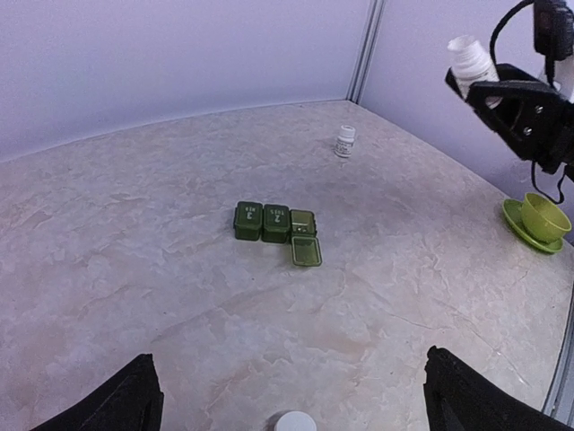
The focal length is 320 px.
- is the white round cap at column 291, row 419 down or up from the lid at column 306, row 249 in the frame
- down
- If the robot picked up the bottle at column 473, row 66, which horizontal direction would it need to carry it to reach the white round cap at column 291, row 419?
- left
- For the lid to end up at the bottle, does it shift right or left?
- right
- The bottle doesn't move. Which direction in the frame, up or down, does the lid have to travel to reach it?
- up
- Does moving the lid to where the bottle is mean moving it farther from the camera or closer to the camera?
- closer
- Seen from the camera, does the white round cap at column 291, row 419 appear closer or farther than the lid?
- closer
